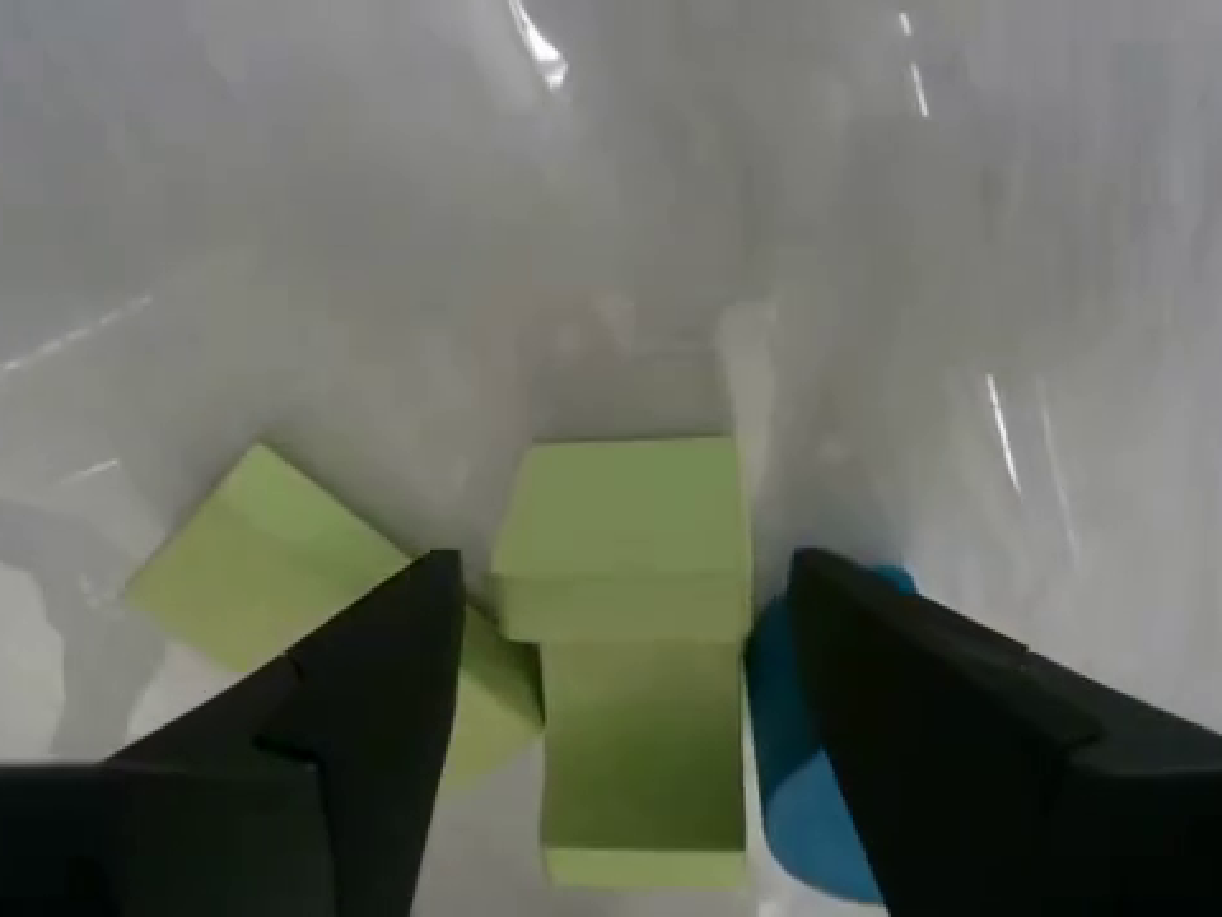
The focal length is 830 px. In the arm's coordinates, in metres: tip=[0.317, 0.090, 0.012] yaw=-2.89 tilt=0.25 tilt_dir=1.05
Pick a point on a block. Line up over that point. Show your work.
Block: pixel (619, 556)
Going straight down, the gripper lands at: (647, 593)
Offset right in the picture ≈ -0.004 m
Offset up in the picture ≈ 0.010 m
Picture right, in the arm's axes = (cos(yaw), sin(yaw)) = (cos(-2.89), sin(-2.89)) = (-0.969, -0.249)
Picture up, in the arm's axes = (-sin(yaw), cos(yaw)) = (0.249, -0.969)
Move = offset right · picture right + offset up · picture up = -0.004 · (-0.969, -0.249) + 0.010 · (0.249, -0.969) = (0.006, -0.009) m
Goal = tip + move = (0.317, 0.090) + (0.006, -0.009) = (0.323, 0.081) m
Distance to move = √(0.006² + (-0.009)²) = 0.011 m
Lined up before moving (within 0.02 m)? 0.011 < 0.02, so yes
